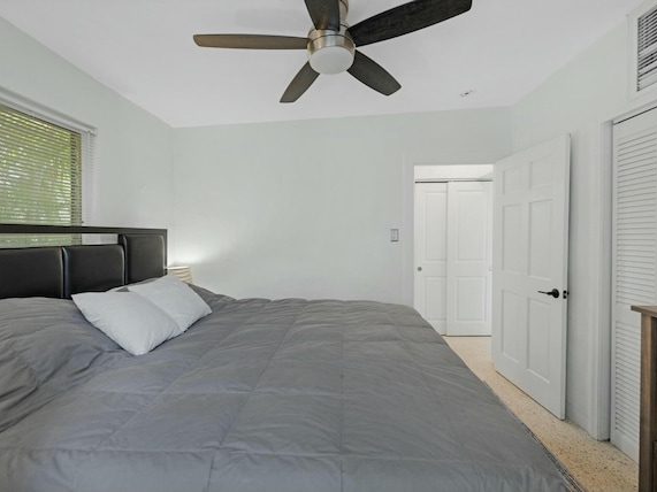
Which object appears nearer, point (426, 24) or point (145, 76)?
point (426, 24)

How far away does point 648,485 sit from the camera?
43.0 inches

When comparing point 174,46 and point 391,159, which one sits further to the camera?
point 391,159

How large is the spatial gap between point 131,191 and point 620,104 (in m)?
3.44

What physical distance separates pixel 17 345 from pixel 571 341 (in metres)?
2.98

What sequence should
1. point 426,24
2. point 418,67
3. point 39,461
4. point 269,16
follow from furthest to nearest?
point 418,67
point 269,16
point 426,24
point 39,461

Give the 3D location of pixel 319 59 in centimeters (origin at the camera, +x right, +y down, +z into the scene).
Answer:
(-4, -93, 147)

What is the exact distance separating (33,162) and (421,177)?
11.8 ft

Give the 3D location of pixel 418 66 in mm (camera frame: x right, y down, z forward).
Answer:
(631, -1264, 2072)

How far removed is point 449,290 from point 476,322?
534 millimetres

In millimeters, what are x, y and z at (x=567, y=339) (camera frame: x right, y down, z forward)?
(1702, 667, 2091)

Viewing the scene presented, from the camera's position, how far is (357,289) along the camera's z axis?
2998mm

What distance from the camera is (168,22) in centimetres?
162

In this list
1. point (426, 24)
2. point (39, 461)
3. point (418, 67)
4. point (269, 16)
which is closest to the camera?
point (39, 461)

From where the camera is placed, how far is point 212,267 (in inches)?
123

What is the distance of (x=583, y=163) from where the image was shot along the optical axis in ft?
6.40

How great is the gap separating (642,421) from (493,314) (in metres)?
1.66

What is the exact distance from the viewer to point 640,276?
1.64m

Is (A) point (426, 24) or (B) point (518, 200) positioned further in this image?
(B) point (518, 200)

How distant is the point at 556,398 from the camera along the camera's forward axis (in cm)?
208

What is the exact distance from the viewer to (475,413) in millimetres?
859

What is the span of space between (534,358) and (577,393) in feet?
1.07

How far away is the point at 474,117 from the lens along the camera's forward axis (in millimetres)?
2778
